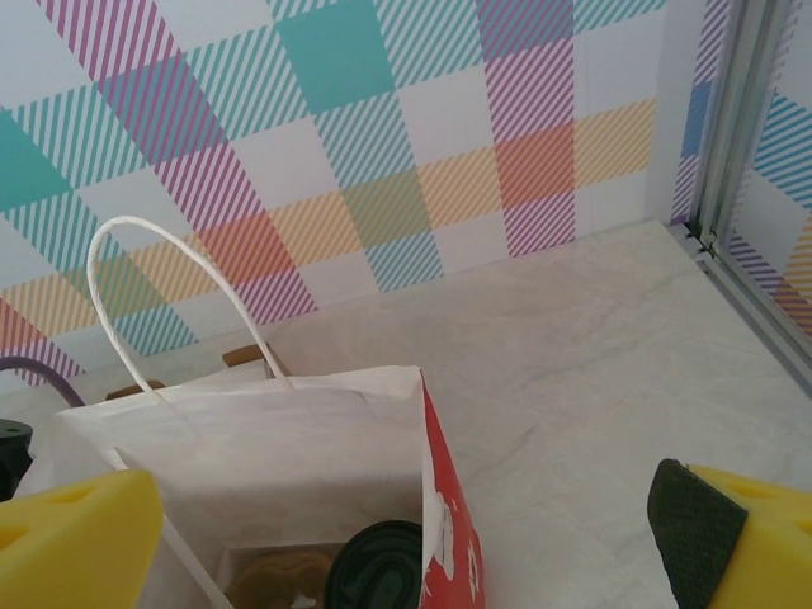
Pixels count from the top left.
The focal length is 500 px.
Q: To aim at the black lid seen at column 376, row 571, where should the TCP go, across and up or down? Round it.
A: Left by 1 in; down by 8 in.
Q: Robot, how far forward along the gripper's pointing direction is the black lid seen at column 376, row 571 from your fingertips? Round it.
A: 5 in.
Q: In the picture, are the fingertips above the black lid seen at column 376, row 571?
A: Yes.
